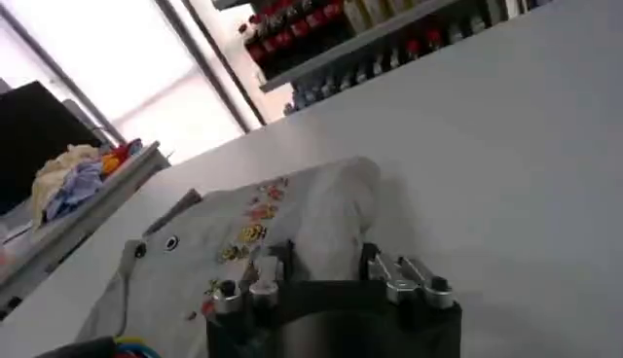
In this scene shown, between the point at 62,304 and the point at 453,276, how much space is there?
0.501 metres

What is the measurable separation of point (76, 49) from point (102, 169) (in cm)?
178.4

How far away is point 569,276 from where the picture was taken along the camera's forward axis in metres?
0.145

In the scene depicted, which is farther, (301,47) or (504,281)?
(301,47)

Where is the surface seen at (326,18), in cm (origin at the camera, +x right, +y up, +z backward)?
(4.1, 60.5, -116.8)

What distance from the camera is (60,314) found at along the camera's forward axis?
0.403 m

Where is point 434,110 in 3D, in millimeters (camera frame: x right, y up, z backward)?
(121, 76, -325)

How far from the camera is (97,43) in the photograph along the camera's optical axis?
2.275 meters

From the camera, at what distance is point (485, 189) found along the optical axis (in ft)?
0.691

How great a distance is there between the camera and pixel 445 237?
0.646 ft

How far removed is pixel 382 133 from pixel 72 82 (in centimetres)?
312.4

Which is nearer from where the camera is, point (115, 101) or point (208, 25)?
point (208, 25)

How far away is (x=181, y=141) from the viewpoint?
104.34 inches

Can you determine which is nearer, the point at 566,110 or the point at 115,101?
the point at 566,110

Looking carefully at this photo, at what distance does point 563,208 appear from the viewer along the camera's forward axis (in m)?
0.172

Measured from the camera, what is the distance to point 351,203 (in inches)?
9.00

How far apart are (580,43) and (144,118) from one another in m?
2.858
